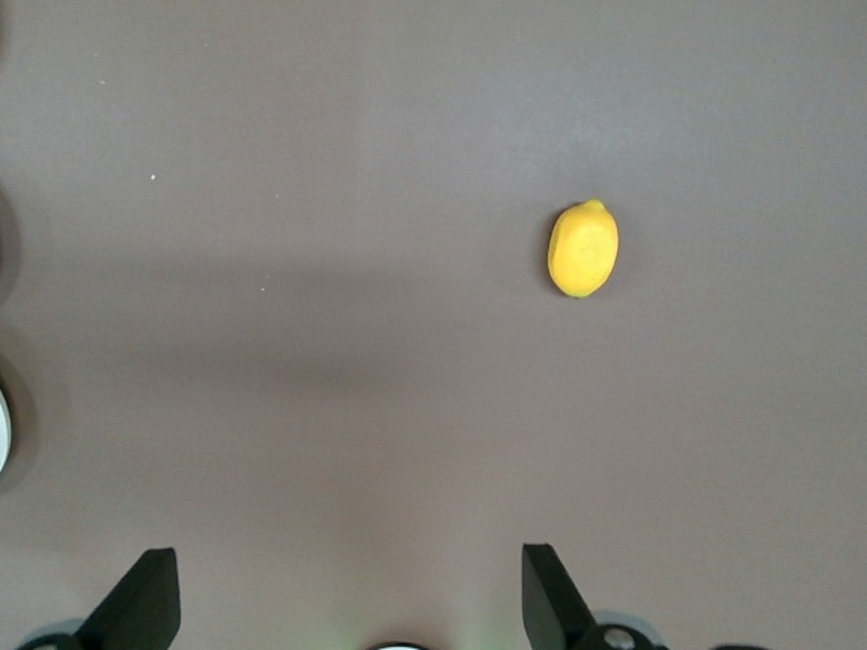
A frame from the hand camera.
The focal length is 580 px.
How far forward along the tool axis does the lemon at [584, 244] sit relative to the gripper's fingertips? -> 0.373 meters
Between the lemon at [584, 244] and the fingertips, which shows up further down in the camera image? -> The fingertips
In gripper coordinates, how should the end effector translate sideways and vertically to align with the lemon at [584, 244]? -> Right: 0.191 meters and up: 0.107 meters
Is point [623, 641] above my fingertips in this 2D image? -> No
